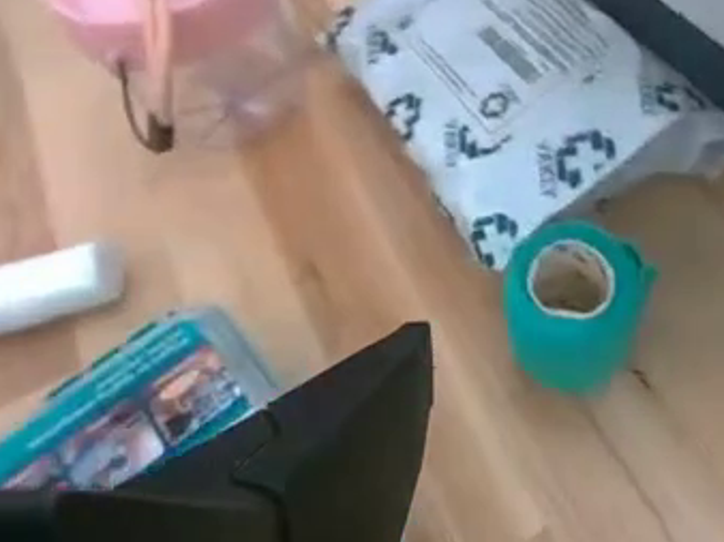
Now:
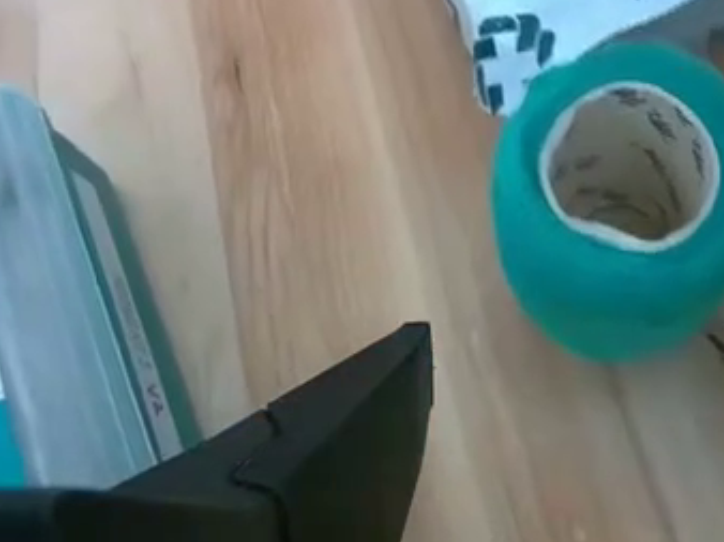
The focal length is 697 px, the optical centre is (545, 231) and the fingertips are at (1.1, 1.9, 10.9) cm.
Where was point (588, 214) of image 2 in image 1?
[556, 305]
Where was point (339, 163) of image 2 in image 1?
[392, 312]
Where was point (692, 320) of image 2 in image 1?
[618, 357]
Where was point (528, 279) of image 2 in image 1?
[529, 347]
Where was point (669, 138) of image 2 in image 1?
[585, 263]
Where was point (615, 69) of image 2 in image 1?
[553, 235]
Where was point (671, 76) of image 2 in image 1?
[580, 234]
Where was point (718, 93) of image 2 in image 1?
[603, 238]
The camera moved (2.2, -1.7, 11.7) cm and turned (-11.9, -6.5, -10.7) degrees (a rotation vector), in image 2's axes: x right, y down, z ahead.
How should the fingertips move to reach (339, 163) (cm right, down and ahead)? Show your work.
Same point in image 1: (392, 312)
Lens distortion: small
With the camera's turn undone = (392, 312) rotated by (11.9, 6.5, 10.7) degrees = (474, 145)
Parallax in x = 474 - 339 = 135 px
Pixels from centre = 474 - 545 = -71 px
Depth = (focal length * move right - pixels from centre * move ahead) / parallax = (697 * 2.2 - (-71) * 11.7) / 135 = (1533.4 - (-830.7)) / 135 = 2364.1 / 135 = 17.5 cm
Right of the camera = (x - centre x) * depth / focal length = (339 - 545) * 17.5 / 697 = -5.2 cm
Down from the camera = (y - centre y) * depth / focal length = (163 - 231) * 17.5 / 697 = -1.7 cm
From the fingertips = (right, down, depth) - fingertips = (-5.2, -1.7, 17.5) - (1.1, 1.9, 10.9) = (-6.3, -3.6, 6.6) cm
Between the fingers? no
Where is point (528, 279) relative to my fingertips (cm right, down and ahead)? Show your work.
Same point in image 1: (529, 347)
Lens distortion: small
With the camera's turn undone = (529, 347) rotated by (11.9, 6.5, 10.7) degrees = (600, 204)
Parallax in y = 204 - 279 = -75 px
Pixels from centre = 204 - 231 = -27 px
Depth = (focal length * move down - pixels from centre * move ahead) / parallax = (697 * (-1.7) - (-27) * 11.7) / (-75) = (-1184.9 - (-315.9)) / (-75) = -869 / (-75) = 11.6 cm
Right of the camera = (x - centre x) * depth / focal length = (528 - 545) * 11.6 / 697 = -0.3 cm
Down from the camera = (y - centre y) * depth / focal length = (279 - 231) * 11.6 / 697 = 0.8 cm
From the fingertips = (right, down, depth) - fingertips = (-0.3, 0.8, 11.6) - (1.1, 1.9, 10.9) = (-1.4, -1.1, 0.7) cm
Between the fingers? maybe
